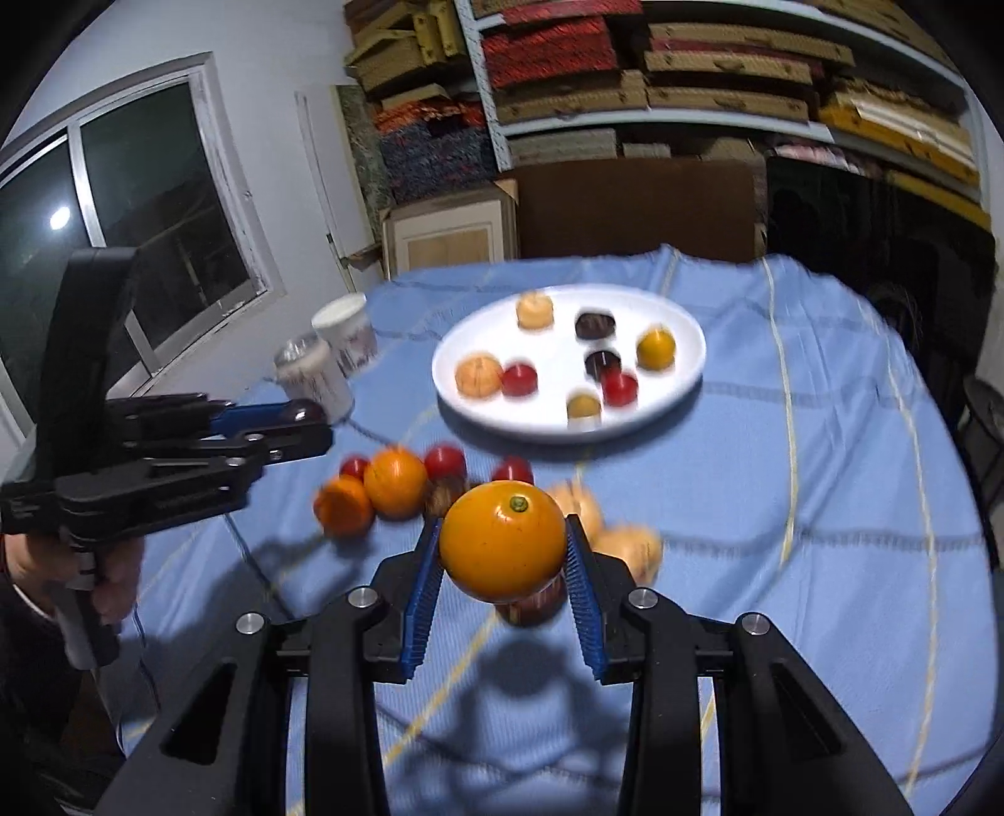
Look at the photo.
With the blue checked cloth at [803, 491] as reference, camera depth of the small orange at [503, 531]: closer.
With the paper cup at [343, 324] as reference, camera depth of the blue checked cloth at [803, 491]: closer.
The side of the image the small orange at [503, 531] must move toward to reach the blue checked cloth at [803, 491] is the right.
